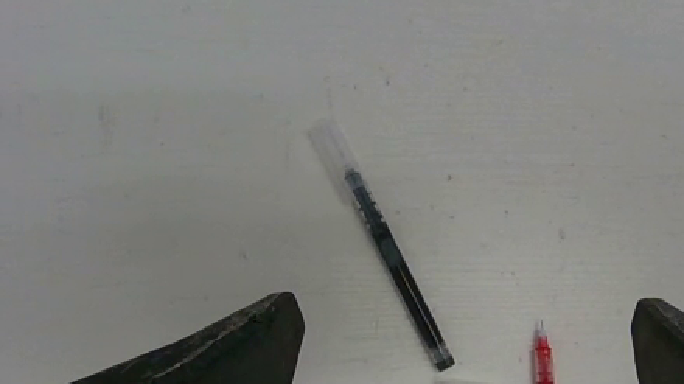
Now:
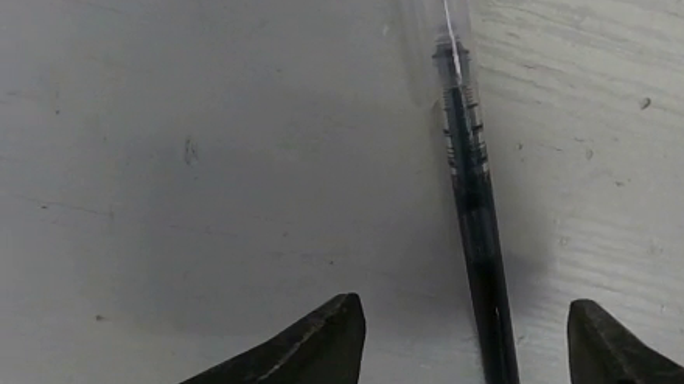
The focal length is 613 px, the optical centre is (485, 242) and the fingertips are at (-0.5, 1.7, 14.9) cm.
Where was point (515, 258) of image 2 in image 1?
[414, 266]
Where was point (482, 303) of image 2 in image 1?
[402, 289]
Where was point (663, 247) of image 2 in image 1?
[487, 242]
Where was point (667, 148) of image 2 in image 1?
[468, 195]
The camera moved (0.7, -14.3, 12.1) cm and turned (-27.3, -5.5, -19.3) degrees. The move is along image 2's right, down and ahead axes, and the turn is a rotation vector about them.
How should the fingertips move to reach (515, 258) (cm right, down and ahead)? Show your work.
In image 1: (414, 266)
Lens distortion: small
Corrected for the turn = (414, 266) rotated by (27.3, 5.5, 19.3) degrees = (517, -56)
Parallax in y = -56 - 258 = -314 px
Pixels from centre = -56 - 242 = -298 px
Depth = (focal length * move down - pixels from centre * move ahead) / parallax = (613 * (-14.3) - (-298) * 12.1) / (-314) = (-8765.9 - (-3605.8)) / (-314) = -5160.1 / (-314) = 16.4 cm
Right of the camera = (x - centre x) * depth / focal length = (515 - 485) * 16.4 / 613 = 0.8 cm
Down from the camera = (y - centre y) * depth / focal length = (258 - 242) * 16.4 / 613 = 0.4 cm
Offset = (right, down, depth) - fingertips = (0.8, 0.4, 16.4) - (-0.5, 1.7, 14.9) = (1.3, -1.3, 1.5) cm
Would the fingertips close on that exact spot? no
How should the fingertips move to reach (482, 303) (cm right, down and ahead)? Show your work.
In image 1: (402, 289)
Lens distortion: small
Corrected for the turn = (402, 289) rotated by (27.3, 5.5, 19.3) degrees = (497, -34)
Parallax in y = -34 - 303 = -337 px
Pixels from centre = -34 - 242 = -276 px
Depth = (focal length * move down - pixels from centre * move ahead) / parallax = (613 * (-14.3) - (-276) * 12.1) / (-337) = (-8765.9 - (-3339.6)) / (-337) = -5426.3 / (-337) = 16.1 cm
Right of the camera = (x - centre x) * depth / focal length = (482 - 485) * 16.1 / 613 = -0.1 cm
Down from the camera = (y - centre y) * depth / focal length = (303 - 242) * 16.1 / 613 = 1.6 cm
Offset = (right, down, depth) - fingertips = (-0.1, 1.6, 16.1) - (-0.5, 1.7, 14.9) = (0.4, -0.1, 1.2) cm
Would the fingertips close on that exact spot? maybe
